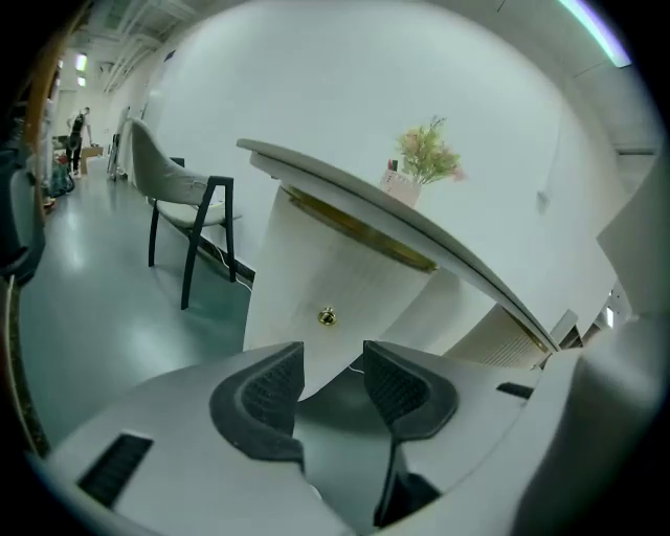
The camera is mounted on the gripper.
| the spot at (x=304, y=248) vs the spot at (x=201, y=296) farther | the spot at (x=201, y=296) |
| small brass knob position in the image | (x=327, y=315) |
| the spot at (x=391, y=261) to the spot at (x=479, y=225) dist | 27.3 in |
